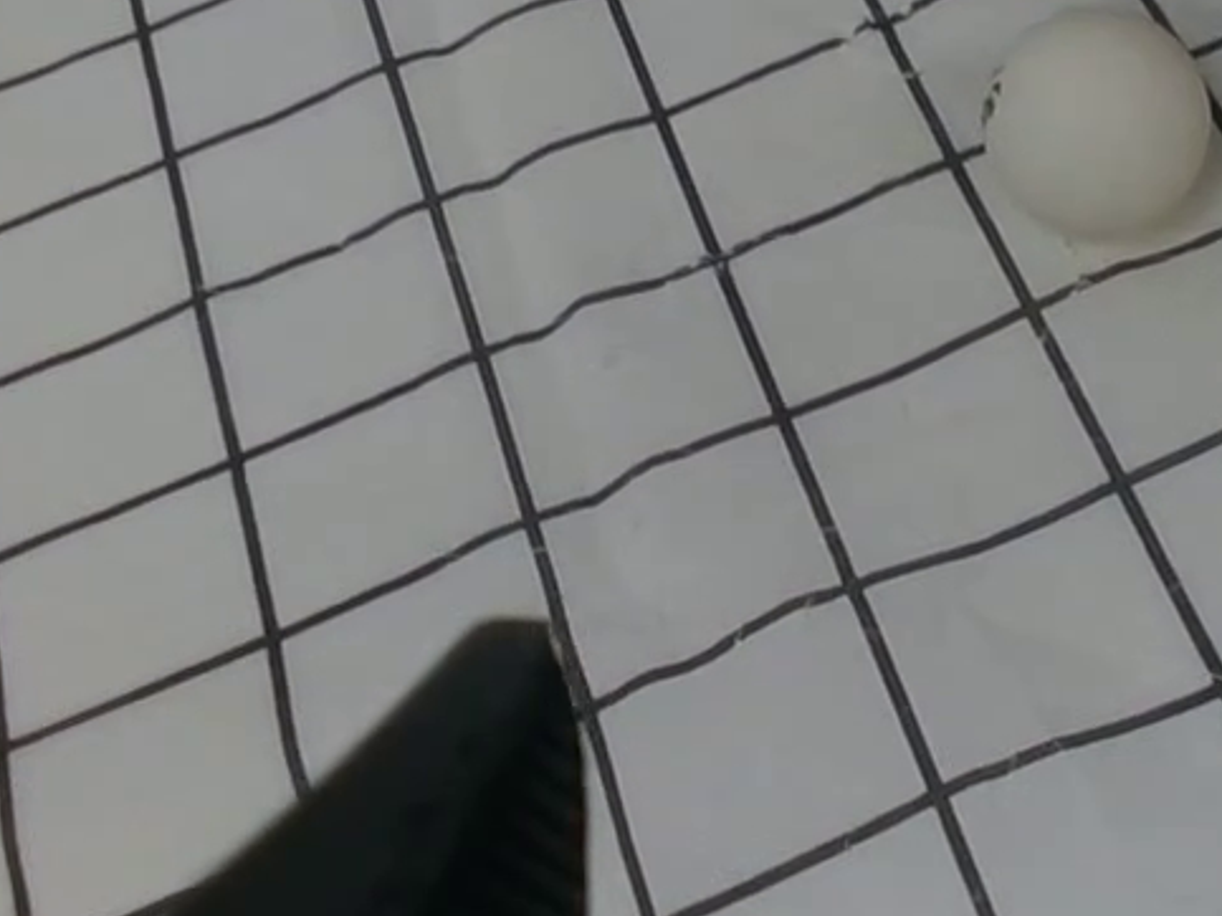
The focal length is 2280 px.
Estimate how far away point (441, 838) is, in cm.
9.1
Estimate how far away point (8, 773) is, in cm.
38.3
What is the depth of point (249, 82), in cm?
46.8
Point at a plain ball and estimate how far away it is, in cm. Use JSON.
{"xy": [1096, 120], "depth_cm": 38.4}
